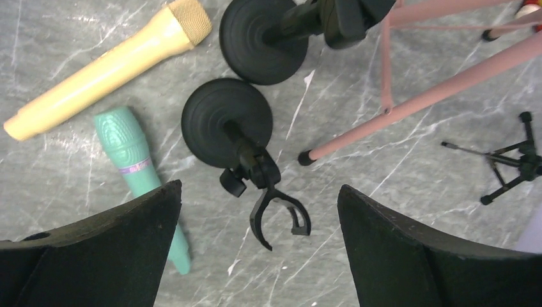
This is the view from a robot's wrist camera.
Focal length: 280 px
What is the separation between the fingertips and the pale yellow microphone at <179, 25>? 204 millimetres away.
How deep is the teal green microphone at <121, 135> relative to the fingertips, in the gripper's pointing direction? 115 millimetres from the fingertips.
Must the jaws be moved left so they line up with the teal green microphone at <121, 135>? Yes.
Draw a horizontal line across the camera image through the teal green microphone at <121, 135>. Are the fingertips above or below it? In the camera image, the fingertips are below the teal green microphone at <121, 135>.
